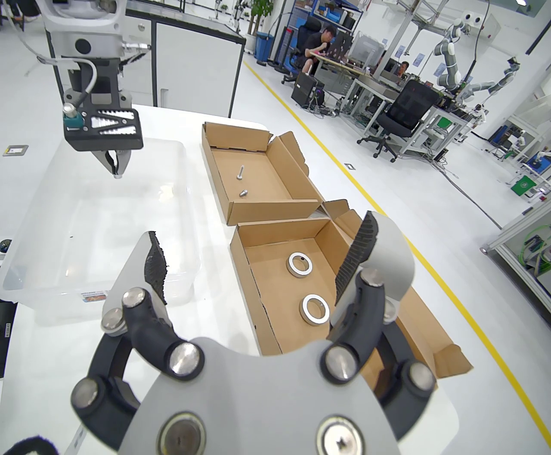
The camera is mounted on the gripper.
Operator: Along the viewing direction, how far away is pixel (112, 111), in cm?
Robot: Close to 20 centimetres.
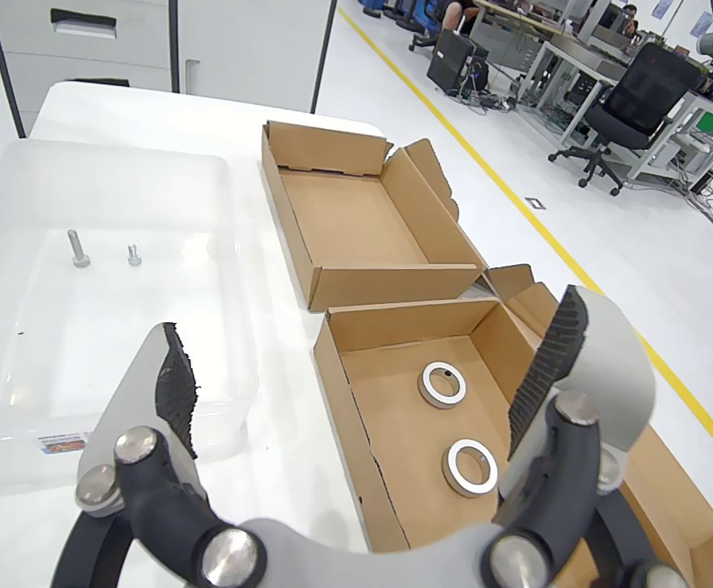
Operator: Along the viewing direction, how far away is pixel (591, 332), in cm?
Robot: Close to 9 centimetres.
